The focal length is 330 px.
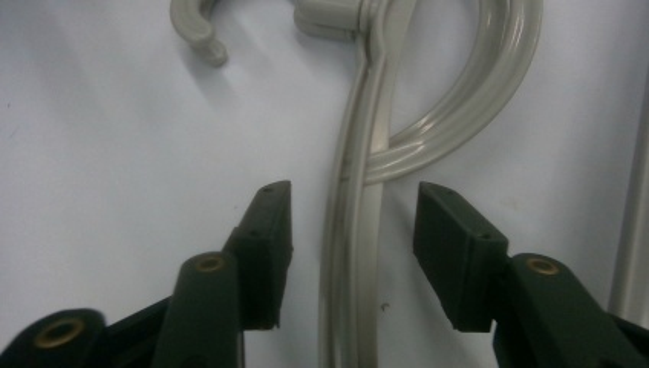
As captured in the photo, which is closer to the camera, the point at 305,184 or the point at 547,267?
the point at 547,267

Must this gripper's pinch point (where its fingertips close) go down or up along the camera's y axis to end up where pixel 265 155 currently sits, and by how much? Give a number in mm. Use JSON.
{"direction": "up", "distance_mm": 20}

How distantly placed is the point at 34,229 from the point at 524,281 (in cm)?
17.3

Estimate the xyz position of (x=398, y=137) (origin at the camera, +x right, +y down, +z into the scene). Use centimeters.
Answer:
(2.7, -1.7, 12.1)

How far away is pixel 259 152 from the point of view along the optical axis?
0.131 metres

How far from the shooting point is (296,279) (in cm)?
11.7

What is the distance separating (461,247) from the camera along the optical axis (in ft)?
0.235

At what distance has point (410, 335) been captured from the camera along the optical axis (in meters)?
0.108

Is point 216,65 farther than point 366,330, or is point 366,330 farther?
point 216,65

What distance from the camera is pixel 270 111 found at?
0.442 feet

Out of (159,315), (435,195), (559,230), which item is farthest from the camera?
(559,230)

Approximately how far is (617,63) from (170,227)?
0.583 ft

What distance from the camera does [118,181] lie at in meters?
0.136

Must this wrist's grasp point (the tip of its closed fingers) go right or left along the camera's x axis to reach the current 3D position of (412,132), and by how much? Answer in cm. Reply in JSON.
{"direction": "right", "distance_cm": 2.3}

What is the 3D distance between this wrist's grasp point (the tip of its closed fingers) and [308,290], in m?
0.032

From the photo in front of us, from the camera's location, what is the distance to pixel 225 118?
0.136 metres

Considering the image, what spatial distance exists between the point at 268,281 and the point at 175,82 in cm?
11.1

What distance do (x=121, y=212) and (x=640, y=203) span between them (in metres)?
0.181

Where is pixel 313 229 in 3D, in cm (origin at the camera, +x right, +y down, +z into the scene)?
(-0.4, 1.6, 12.1)

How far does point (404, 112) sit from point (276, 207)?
0.229ft

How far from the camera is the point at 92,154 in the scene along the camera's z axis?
0.462 feet

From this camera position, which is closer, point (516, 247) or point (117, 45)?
point (516, 247)

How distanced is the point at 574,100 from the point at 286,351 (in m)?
0.136

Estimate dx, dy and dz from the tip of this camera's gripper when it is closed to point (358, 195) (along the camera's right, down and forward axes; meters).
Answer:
(0.002, -0.005, -0.006)

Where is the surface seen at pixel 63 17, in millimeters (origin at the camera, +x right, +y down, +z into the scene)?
(-128, -83, 163)

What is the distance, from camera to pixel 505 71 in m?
0.109

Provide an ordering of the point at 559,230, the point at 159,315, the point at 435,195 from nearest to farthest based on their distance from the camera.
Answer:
the point at 159,315, the point at 435,195, the point at 559,230
